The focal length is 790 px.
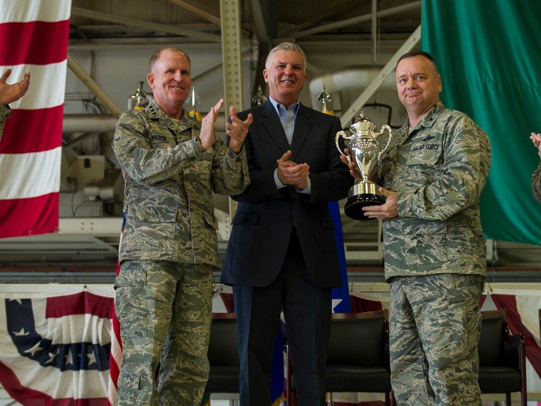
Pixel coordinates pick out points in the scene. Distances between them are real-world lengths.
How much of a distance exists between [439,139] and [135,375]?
4.50 feet

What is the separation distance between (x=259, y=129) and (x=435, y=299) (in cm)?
98

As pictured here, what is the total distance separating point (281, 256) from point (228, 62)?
340cm

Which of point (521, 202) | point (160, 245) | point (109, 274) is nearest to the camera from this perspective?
point (160, 245)

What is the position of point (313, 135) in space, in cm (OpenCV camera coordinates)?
(17, -27, 315)

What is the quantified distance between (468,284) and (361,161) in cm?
58

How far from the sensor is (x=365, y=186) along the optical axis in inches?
111

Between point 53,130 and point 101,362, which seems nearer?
point 53,130

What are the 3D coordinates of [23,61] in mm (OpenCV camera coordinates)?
(-1628, -927, 5250)

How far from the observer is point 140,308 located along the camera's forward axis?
268 cm

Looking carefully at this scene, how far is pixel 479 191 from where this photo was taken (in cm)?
278

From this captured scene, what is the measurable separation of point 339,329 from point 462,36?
2.04 m

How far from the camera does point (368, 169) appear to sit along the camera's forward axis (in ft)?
9.41

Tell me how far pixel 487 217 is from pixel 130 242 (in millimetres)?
2855

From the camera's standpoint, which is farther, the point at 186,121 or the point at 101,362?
the point at 101,362

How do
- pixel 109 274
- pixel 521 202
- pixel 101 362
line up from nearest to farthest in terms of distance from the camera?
1. pixel 521 202
2. pixel 101 362
3. pixel 109 274

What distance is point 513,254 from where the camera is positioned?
1163 centimetres

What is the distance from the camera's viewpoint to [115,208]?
11.0 metres

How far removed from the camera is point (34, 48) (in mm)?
5279

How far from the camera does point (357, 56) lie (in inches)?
418

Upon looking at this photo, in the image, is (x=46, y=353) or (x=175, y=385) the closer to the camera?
(x=175, y=385)

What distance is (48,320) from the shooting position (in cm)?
652

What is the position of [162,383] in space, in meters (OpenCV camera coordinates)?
(-0.38, 0.64, 2.77)
